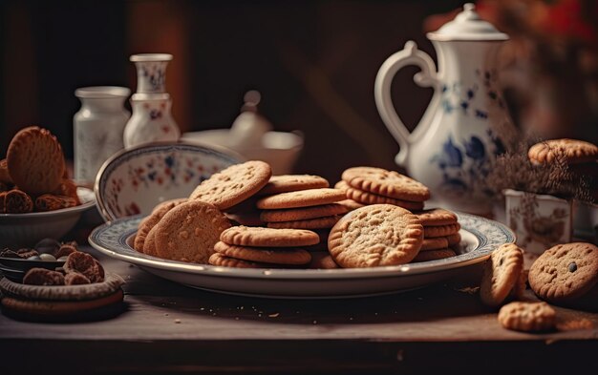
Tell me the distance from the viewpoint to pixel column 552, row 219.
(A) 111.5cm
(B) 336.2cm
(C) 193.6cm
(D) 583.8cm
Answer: (A) 111.5cm
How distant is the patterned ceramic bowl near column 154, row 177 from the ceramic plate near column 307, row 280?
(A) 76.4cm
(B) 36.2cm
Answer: (B) 36.2cm
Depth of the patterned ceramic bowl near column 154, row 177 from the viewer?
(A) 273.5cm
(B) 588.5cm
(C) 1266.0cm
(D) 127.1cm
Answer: (D) 127.1cm
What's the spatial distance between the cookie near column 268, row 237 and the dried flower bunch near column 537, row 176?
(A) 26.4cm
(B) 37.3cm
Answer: (A) 26.4cm
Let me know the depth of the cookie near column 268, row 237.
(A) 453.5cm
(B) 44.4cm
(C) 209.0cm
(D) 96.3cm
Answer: (D) 96.3cm
